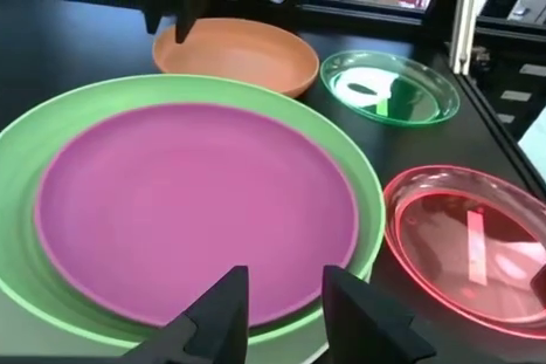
Closer to the TCP: the purple plate at (189, 191) or the small translucent green plate at (394, 91)?
The purple plate.
